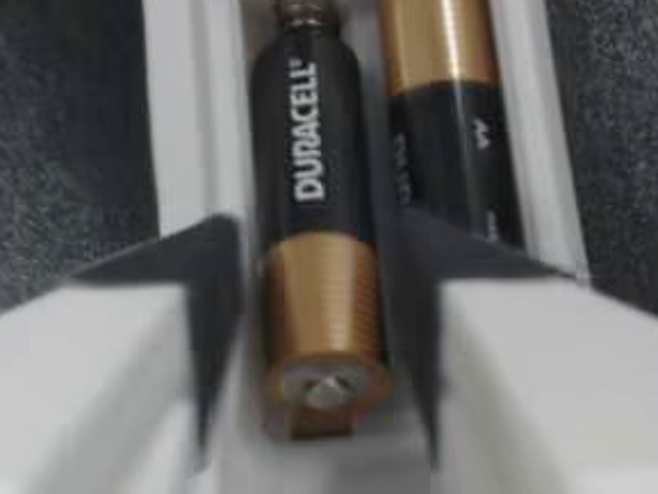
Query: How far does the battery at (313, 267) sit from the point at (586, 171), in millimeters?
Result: 51 millimeters
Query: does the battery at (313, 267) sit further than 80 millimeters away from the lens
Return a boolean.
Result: True
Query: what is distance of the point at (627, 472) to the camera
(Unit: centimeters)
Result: 6.6 centimeters
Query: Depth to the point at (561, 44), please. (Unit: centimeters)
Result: 19.8 centimeters
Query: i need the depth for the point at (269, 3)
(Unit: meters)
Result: 0.179 meters
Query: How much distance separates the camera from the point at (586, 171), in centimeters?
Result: 19.2 centimeters
